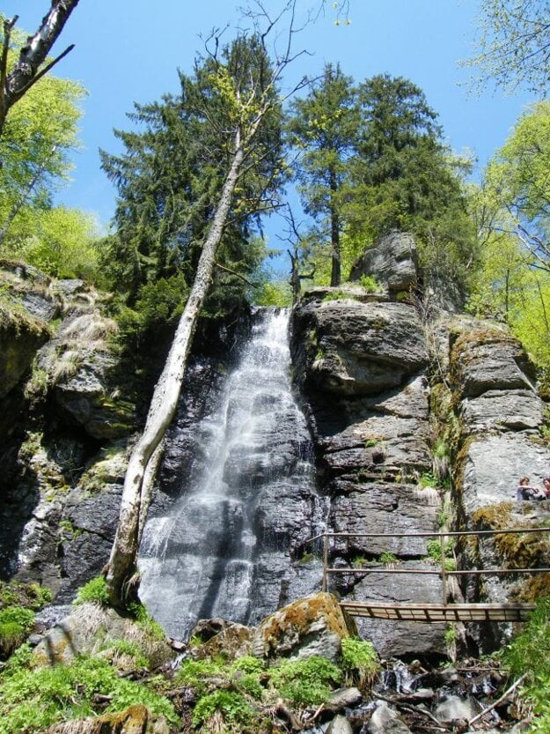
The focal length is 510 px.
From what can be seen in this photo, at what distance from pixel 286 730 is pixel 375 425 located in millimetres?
8765

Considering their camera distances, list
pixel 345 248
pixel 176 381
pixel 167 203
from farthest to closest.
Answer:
pixel 345 248 > pixel 167 203 > pixel 176 381

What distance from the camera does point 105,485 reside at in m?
12.7

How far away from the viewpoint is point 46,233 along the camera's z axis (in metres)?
23.7

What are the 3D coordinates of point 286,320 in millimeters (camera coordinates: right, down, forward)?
(423, -1723, 18984)

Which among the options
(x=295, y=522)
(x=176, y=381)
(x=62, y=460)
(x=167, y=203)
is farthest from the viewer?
(x=167, y=203)

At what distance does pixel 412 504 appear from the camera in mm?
11023

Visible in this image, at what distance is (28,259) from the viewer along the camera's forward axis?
19875 millimetres

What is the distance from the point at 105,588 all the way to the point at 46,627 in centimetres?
296

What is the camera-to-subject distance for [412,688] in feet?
21.6

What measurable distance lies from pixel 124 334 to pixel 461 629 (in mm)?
10854

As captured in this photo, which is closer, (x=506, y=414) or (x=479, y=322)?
(x=506, y=414)

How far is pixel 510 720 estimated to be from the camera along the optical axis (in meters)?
4.86

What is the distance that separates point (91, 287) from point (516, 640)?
16.0 metres

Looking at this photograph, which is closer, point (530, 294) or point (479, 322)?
point (479, 322)

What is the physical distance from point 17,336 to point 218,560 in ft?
21.3

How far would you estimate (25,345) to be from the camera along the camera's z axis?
37.3ft

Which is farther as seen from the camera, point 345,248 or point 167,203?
point 345,248

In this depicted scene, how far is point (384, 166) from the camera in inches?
804

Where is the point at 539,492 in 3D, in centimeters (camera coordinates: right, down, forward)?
(447, 211, 870)

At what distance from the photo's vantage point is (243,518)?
465 inches

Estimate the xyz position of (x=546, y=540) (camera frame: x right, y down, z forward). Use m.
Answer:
(3.87, 2.47, 7.33)

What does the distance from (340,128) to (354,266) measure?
7817mm
